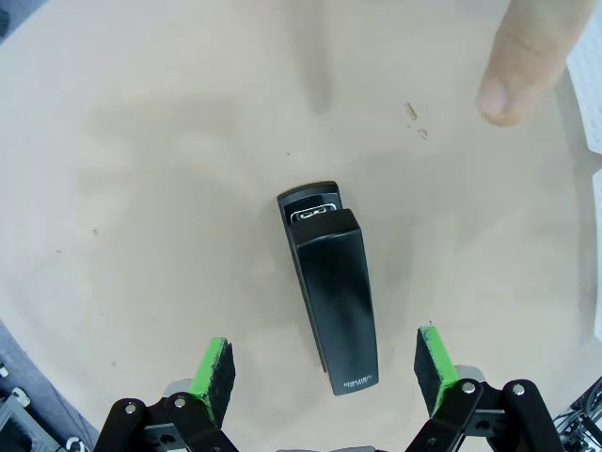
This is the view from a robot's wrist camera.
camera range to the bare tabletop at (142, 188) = 16.5 centimeters.
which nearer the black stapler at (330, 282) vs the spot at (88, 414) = The black stapler at (330, 282).
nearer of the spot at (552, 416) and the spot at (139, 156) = The spot at (139, 156).
